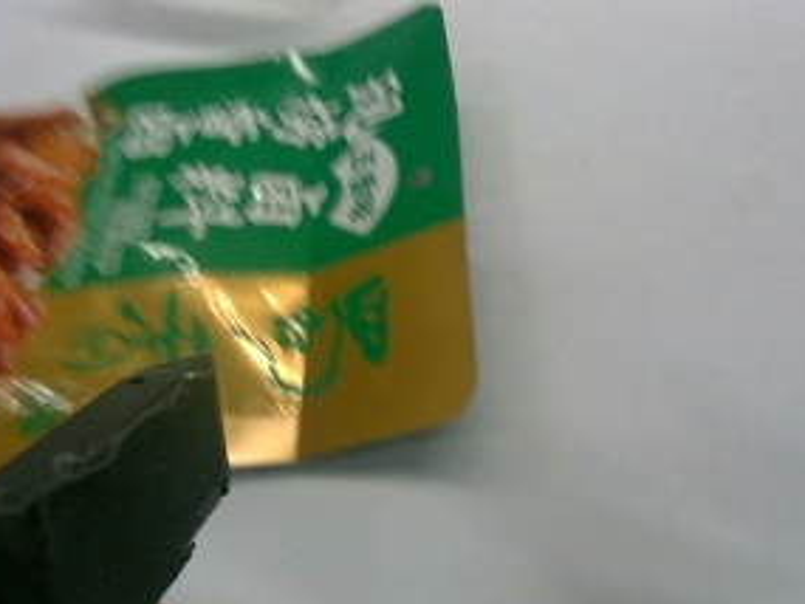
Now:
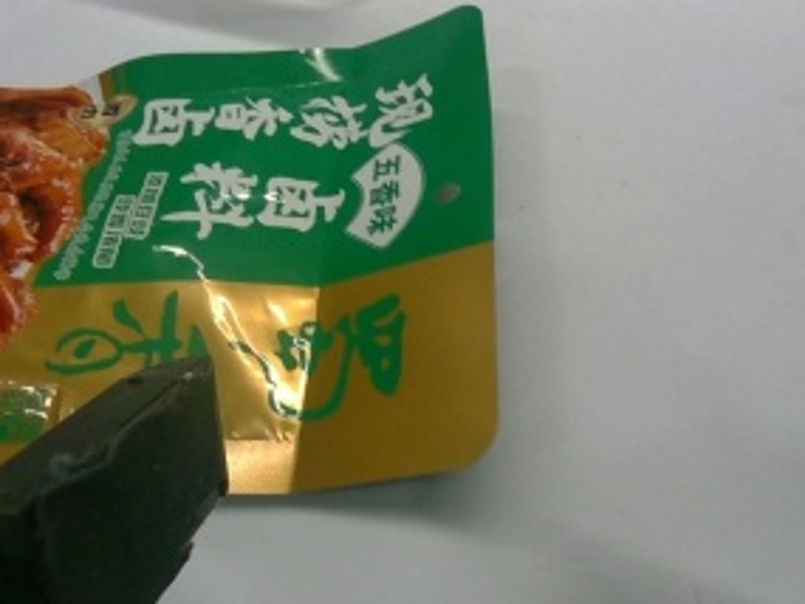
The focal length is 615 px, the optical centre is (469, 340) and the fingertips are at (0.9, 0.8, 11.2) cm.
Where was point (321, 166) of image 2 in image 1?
[303, 165]
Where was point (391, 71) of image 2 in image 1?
[361, 72]
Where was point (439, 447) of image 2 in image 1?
[425, 405]
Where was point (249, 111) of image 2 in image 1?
[233, 120]
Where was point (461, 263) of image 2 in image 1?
[437, 242]
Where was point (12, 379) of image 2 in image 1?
[34, 380]
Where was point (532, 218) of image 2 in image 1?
[501, 199]
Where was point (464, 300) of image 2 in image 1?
[441, 274]
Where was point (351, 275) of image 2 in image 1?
[336, 258]
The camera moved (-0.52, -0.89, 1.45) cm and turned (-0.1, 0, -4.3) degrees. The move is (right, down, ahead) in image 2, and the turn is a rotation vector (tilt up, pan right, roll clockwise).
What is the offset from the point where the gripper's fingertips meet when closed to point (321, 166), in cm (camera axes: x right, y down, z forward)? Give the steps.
Match in image 1: (303, 165)
Lens distortion: small
Corrected for the turn = (303, 165) rotated by (0.1, 0, 4.3) degrees = (317, 152)
Disparity in y = 152 − 166 = -14 px
Pixels from centre = 152 − 340 = -188 px
Depth = (focal length × move down − pixels from centre × move ahead) ÷ disparity = (615 × (-0.89) − (-188) × 1.45) ÷ (-14) = (-547.35 − (-272.6)) ÷ (-14) = -274.75 ÷ (-14) = 19.6 cm
Right of the camera = (x − centre x) × depth ÷ focal length = (321 − 469) × 19.6 ÷ 615 = -4.7 cm
Down from the camera = (y − centre y) × depth ÷ focal length = (166 − 340) × 19.6 ÷ 615 = -5.5 cm
Offset = (right, down, depth) − fingertips = (-4.7, -5.5, 19.6) − (0.9, 0.8, 11.2) = (-5.6, -6.3, 8.4) cm
Is that point where the fingertips would close? no
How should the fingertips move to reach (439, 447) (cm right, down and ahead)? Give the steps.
Match in image 1: (425, 405)
Lens distortion: small
Corrected for the turn = (425, 405) rotated by (0.1, 0, 4.3) degrees = (420, 400)
Disparity in y = 400 − 447 = -47 px
Pixels from centre = 400 − 340 = 60 px
Depth = (focal length × move down − pixels from centre × move ahead) ÷ disparity = (615 × (-0.89) − 60 × 1.45) ÷ (-47) = (-547.35 − 87) ÷ (-47) = -634.35 ÷ (-47) = 13.5 cm
Right of the camera = (x − centre x) × depth ÷ focal length = (439 − 469) × 13.5 ÷ 615 = -0.7 cm
Down from the camera = (y − centre y) × depth ÷ focal length = (447 − 340) × 13.5 ÷ 615 = 2.3 cm
Offset = (right, down, depth) − fingertips = (-0.7, 2.3, 13.5) − (0.9, 0.8, 11.2) = (-1.6, 1.5, 2.3) cm
Is that point where the fingertips would close? no
